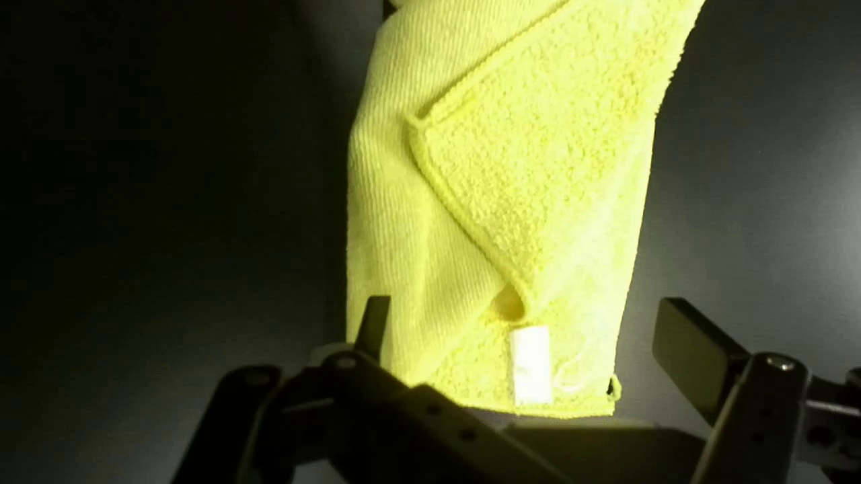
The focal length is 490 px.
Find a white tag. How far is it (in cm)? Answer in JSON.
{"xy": [530, 366], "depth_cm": 22.7}
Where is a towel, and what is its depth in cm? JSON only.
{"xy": [525, 174], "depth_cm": 21.1}
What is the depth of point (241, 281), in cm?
21.4
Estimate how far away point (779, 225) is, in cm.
26.1
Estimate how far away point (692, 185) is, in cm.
25.0
